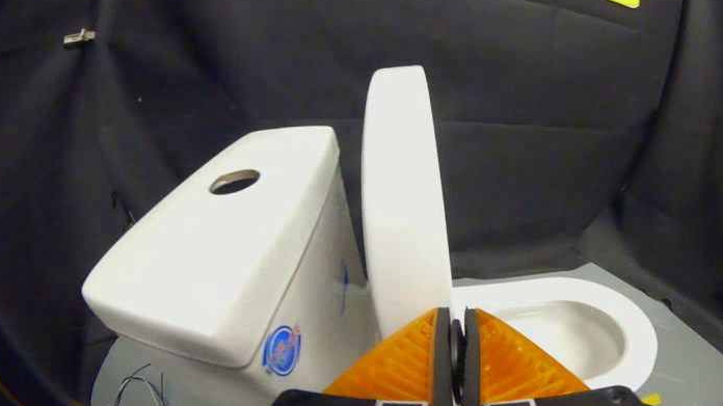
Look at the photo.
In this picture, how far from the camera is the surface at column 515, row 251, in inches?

41.1 inches.

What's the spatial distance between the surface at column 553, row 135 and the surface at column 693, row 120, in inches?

20.5 inches.

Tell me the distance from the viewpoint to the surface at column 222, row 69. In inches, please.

27.4 inches.

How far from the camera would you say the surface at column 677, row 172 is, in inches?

29.1 inches.

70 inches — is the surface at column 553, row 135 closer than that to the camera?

Yep.

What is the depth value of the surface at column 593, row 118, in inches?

30.7 inches.

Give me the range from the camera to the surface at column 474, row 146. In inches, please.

32.4 inches.

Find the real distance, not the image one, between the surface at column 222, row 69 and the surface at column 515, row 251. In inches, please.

41.9 inches.

